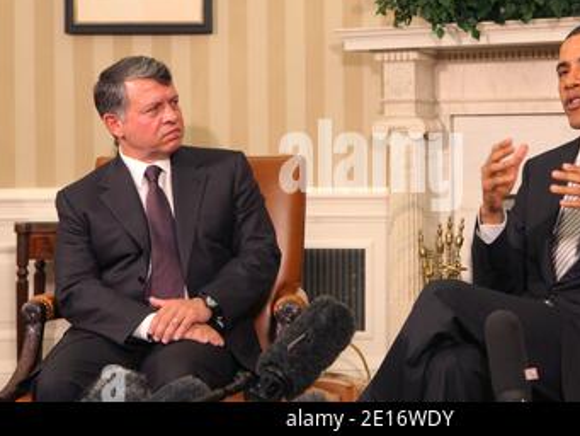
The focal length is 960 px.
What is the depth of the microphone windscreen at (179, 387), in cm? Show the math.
Endpoints: (152, 392), (211, 392)
Physical size ≈ 8.8 cm
Apparent size = 211 - 152 = 59 px
Distance from the camera = focal length · physical size / apparent size = 960 · 8.8 / 59 = 143.2 cm
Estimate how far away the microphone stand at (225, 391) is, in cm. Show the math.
Endpoints: (198, 402), (255, 374)
Physical size ≈ 10.2 cm
Apparent size = √((255 - 198)² + (402 - 374)²) = 64 px
Distance from the camera = focal length · physical size / apparent size = 960 · 10.2 / 64 = 153.0 cm
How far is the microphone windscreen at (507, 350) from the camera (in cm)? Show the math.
Endpoints: (501, 310), (511, 401)
Physical size ≈ 15.5 cm
Apparent size = √((511 - 501)² + (401 - 310)²) = 92 px
Distance from the camera = focal length · physical size / apparent size = 960 · 15.5 / 92 = 161.7 cm
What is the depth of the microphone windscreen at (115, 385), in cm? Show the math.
Endpoints: (85, 393), (150, 393)
Physical size ≈ 10.7 cm
Apparent size = 150 - 85 = 65 px
Distance from the camera = focal length · physical size / apparent size = 960 · 10.7 / 65 = 158.0 cm
